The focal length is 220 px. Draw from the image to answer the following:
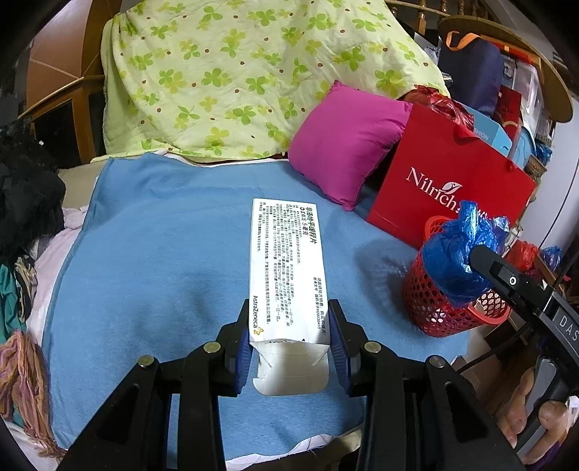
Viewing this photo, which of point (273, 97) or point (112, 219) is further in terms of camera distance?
point (273, 97)

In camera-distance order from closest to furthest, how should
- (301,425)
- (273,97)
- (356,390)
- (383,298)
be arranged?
(356,390), (301,425), (383,298), (273,97)

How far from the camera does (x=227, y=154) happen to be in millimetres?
794

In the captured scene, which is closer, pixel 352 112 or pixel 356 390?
pixel 356 390

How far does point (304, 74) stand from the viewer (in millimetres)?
694

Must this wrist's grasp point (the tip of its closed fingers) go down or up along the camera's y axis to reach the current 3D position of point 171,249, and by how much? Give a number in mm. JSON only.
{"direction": "up", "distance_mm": 33}

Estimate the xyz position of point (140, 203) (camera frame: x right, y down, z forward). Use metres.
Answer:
(-0.413, -0.125, 0.509)

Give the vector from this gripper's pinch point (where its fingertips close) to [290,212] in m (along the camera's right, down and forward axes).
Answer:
(0.001, -0.058, 0.016)

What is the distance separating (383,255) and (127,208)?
67.0 cm

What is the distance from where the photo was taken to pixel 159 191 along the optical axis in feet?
1.789

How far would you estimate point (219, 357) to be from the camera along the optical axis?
2.92 inches

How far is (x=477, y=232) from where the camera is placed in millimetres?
119

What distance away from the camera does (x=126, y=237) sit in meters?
0.409

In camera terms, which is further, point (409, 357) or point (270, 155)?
point (270, 155)

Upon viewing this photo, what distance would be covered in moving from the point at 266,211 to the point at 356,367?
4.22 inches

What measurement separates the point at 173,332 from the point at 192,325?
0.107ft

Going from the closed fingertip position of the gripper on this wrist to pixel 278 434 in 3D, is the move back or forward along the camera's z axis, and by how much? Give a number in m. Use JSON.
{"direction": "forward", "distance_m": 0.071}

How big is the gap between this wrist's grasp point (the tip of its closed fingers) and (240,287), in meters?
0.244

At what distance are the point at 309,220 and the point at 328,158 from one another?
492 millimetres

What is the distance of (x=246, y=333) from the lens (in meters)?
0.090

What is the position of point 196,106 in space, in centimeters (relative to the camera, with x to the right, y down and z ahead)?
(-39.3, -60.4, 74.6)

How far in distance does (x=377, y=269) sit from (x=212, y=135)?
0.772 metres

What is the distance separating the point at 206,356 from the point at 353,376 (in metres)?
0.055

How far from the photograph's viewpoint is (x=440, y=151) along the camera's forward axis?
33.0 centimetres

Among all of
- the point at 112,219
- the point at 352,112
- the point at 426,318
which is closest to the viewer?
the point at 426,318

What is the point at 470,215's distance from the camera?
121mm

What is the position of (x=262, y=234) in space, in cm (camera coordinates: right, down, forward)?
(-1.5, -0.9, 13.1)
